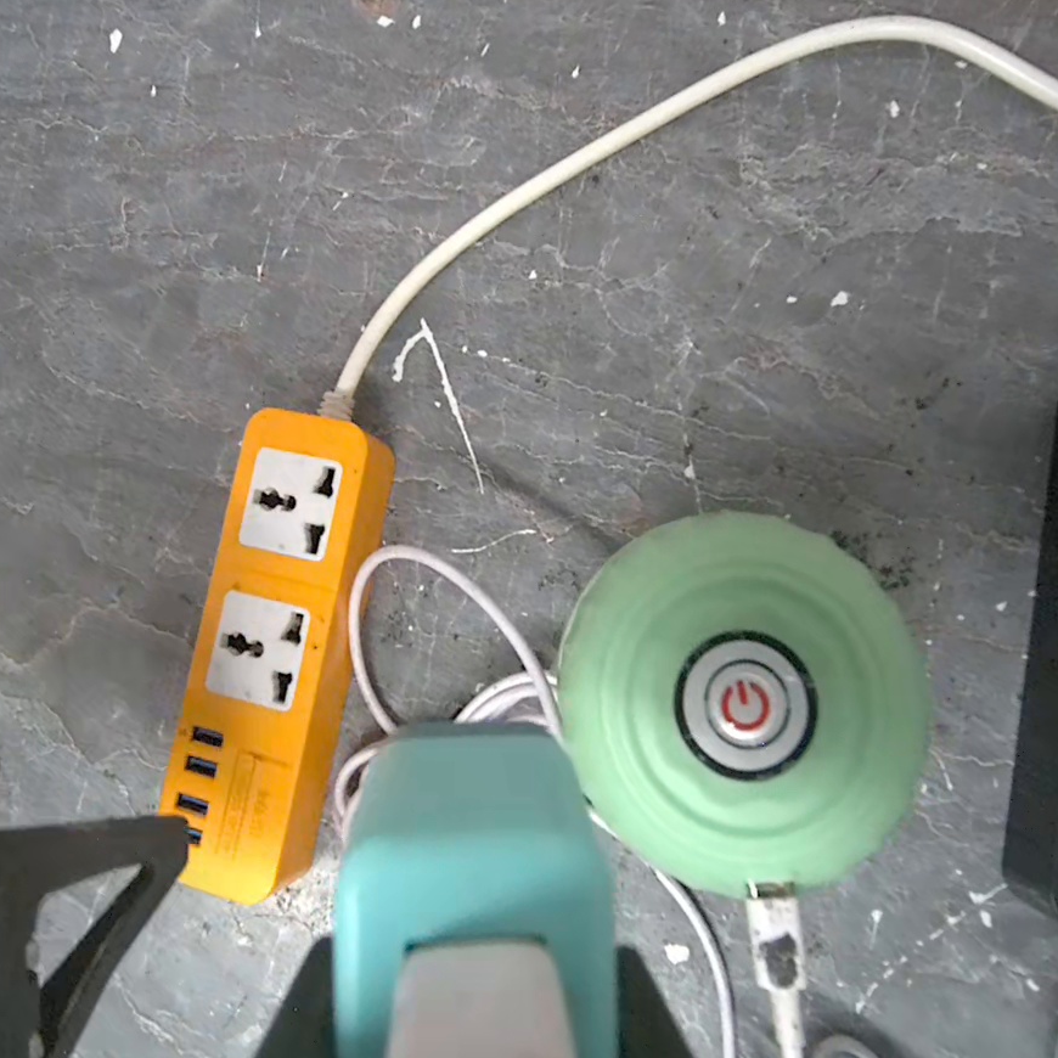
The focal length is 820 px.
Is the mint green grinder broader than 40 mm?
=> Yes.
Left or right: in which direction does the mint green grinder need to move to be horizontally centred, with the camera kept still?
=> Left.
